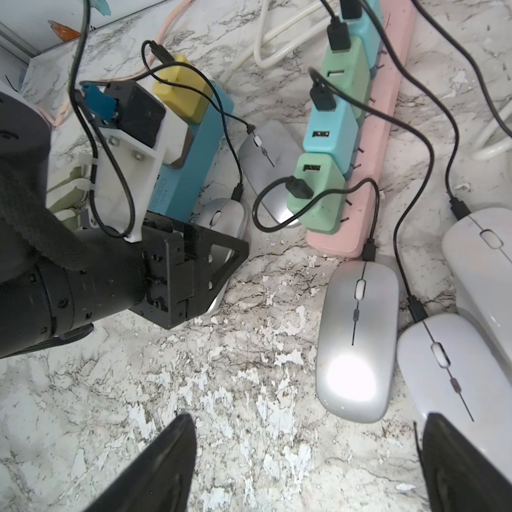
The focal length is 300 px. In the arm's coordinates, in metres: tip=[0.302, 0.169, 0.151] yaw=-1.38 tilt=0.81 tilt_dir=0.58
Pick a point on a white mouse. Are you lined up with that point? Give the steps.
White mouse: pixel (455, 381)
Where the gripper would land if lowered straight down: (368, 391)
Gap right in the image ≈ 0.055 m
Gap up in the image ≈ 0.008 m
Image right, in the arm's axes = (cos(yaw), sin(yaw)) = (cos(-1.38), sin(-1.38)) = (0.190, -0.982)
Image up, in the arm's axes = (-sin(yaw), cos(yaw)) = (0.982, 0.190)
Move = gap right * image right + gap up * image up = 0.055 * (0.190, -0.982) + 0.008 * (0.982, 0.190) = (0.018, -0.052) m
Target = tip + move = (0.302, 0.169) + (0.018, -0.052) = (0.320, 0.117) m
Length of the move = sqrt(0.018^2 + (-0.052)^2) = 0.055 m
Lined up (within 0.02 m)? 0.055 >= 0.02, so no
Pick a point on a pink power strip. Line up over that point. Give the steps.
Pink power strip: pixel (343, 244)
Where the gripper would land if lowered straight down: (368, 391)
Gap right in the image ≈ -0.012 m
Gap up in the image ≈ 0.098 m
Image right, in the arm's axes = (cos(yaw), sin(yaw)) = (cos(-1.38), sin(-1.38)) = (0.190, -0.982)
Image up, in the arm's axes = (-sin(yaw), cos(yaw)) = (0.982, 0.190)
Move = gap right * image right + gap up * image up = -0.012 * (0.190, -0.982) + 0.098 * (0.982, 0.190) = (0.094, 0.030) m
Target = tip + move = (0.302, 0.169) + (0.094, 0.030) = (0.396, 0.199) m
Length of the move = sqrt(0.094^2 + 0.030^2) = 0.099 m
Lined up already (within 0.02 m)? 0.099 >= 0.02, so no
